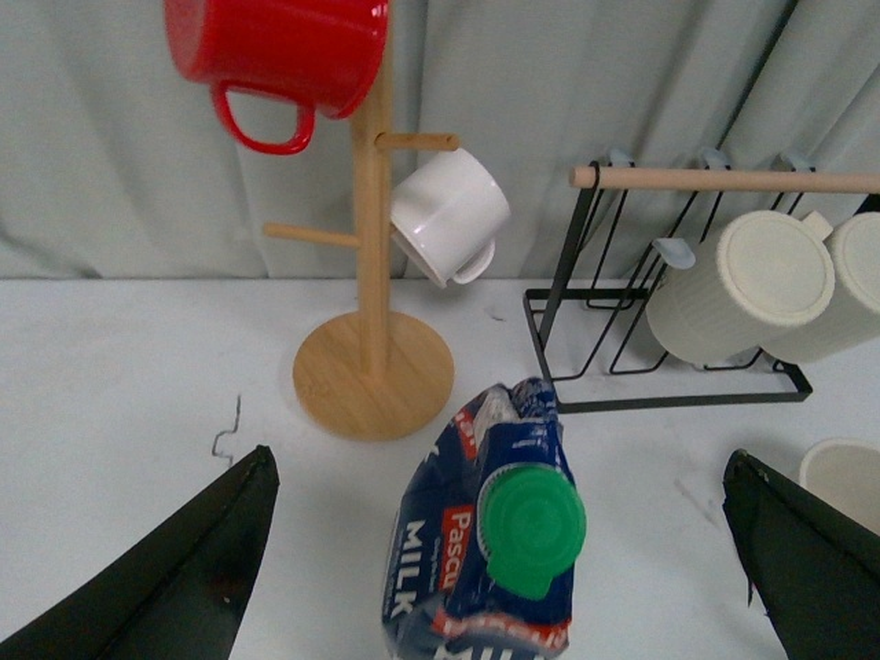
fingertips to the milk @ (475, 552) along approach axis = 1 in.
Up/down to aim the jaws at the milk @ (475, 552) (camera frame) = Down.
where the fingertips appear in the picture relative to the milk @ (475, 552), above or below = Above.
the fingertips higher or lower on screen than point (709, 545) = Higher.
